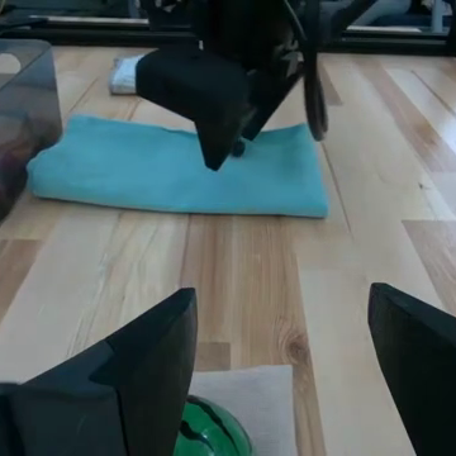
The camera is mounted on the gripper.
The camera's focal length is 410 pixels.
What lateral correction lines the TCP up with the toy watermelon in m? -> 0.019m left.
Up or down from the gripper's aim in the wrist cam: how far to the toy watermelon in m? -> 0.044m down.
